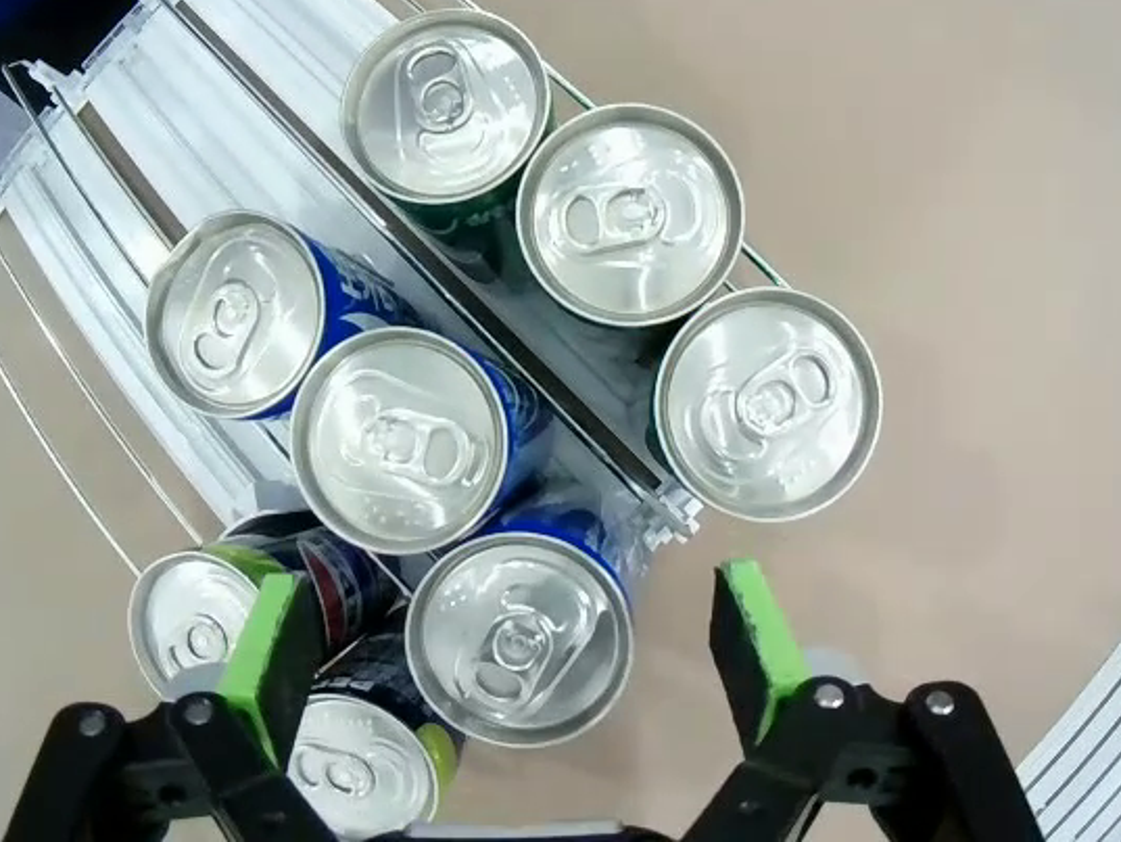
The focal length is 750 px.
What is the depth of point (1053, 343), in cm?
28.3
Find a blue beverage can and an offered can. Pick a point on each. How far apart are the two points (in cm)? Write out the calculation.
Blue beverage can: pixel (416, 433), depth ≈ 16.7 cm
Offered can: pixel (249, 299), depth ≈ 17.8 cm
Offset in the image plane ≈ 5.3 cm
Depth offset = 17.8 - 16.7 = 1.1 cm
Distance = sqrt(offset in the image plane^2 + depth offset^2) = sqrt(5.3^2 + 1.1^2) = 5.4 cm
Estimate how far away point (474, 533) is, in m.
0.172
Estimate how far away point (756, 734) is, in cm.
10.2
